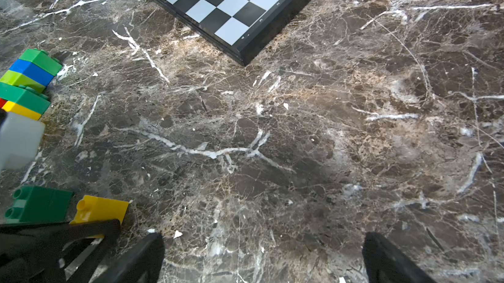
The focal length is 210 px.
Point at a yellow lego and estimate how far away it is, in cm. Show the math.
Position in the image: (96, 209)
Edges: (99, 197), (99, 220)
Span in the image = 220 - 197 = 23 px
Real span ≈ 1.9 cm
Distance from the camera = focal length * real span / span in the image = 210 * 1.9 / 23 = 17.3 cm
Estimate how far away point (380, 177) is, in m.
0.189
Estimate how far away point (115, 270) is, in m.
0.071
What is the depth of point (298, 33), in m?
0.274
